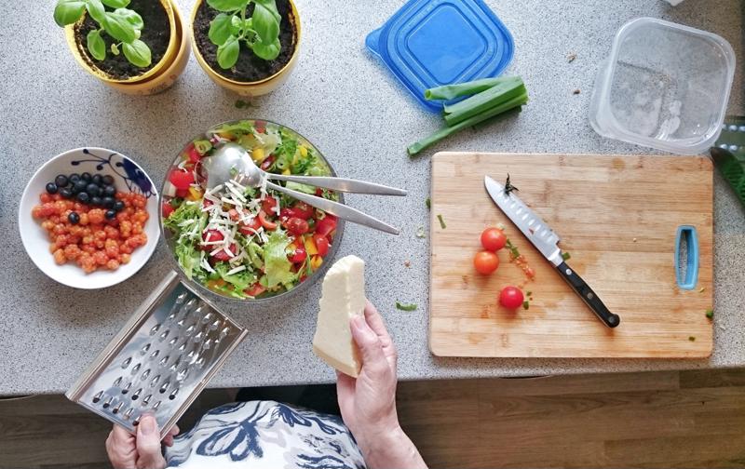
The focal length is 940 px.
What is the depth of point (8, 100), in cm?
117.2
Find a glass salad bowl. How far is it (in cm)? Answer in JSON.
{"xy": [248, 218], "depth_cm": 111.8}
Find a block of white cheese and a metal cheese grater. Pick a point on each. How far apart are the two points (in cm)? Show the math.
Block of white cheese: pixel (340, 314), depth ~ 110.5 cm
Metal cheese grater: pixel (158, 359), depth ~ 110.7 cm
Offset in the image plane ~ 22.1 cm
Depth offset = 110.7 - 110.5 = 0.2 cm
Distance = sqrt(offset in the image plane**2 + depth offset**2) = sqrt(22.1**2 + 0.2**2) = 22.1 cm
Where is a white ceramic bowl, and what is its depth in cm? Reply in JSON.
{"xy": [122, 182], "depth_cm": 114.0}
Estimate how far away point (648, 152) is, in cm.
122.4
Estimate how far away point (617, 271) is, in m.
1.191
